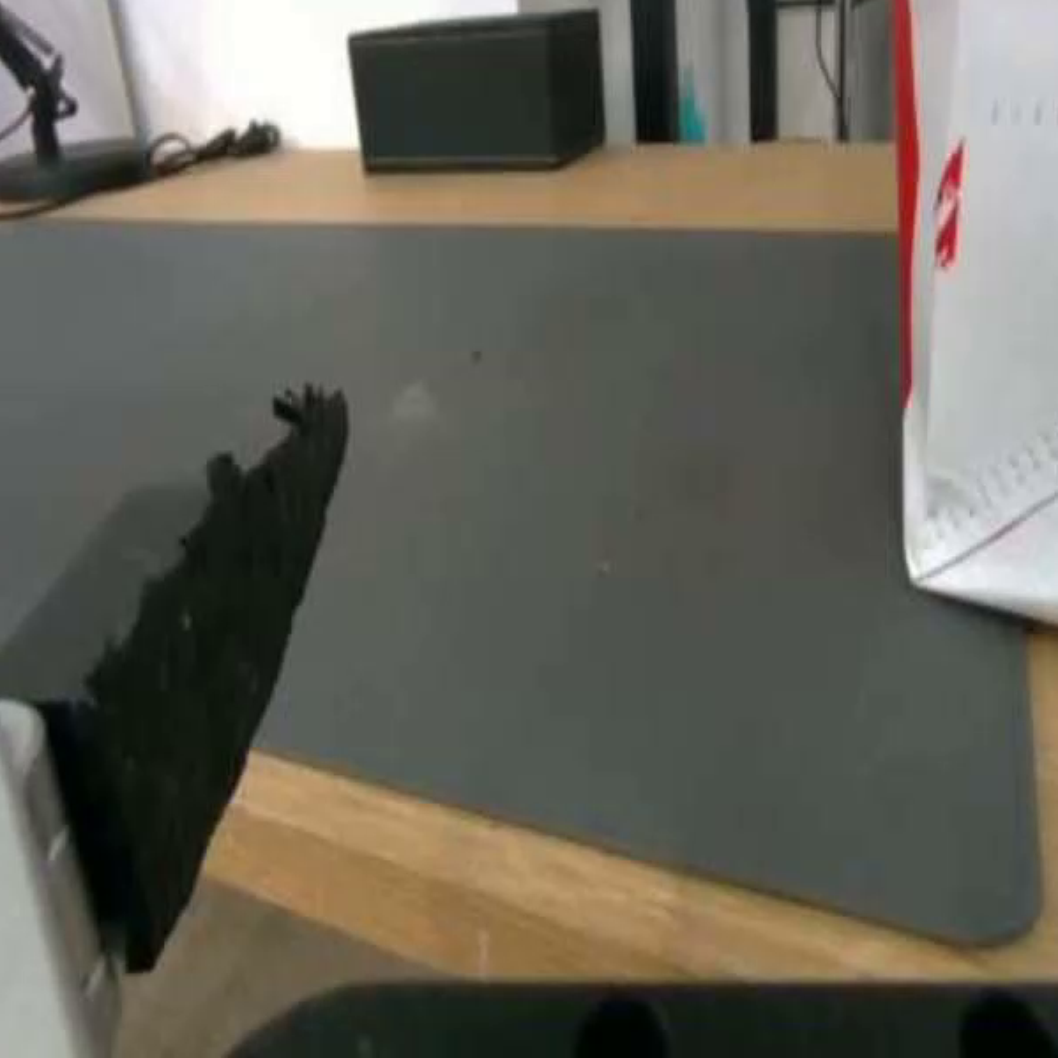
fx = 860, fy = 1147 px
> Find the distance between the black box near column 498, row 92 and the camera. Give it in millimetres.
744 mm
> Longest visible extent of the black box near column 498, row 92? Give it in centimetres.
22.7 cm
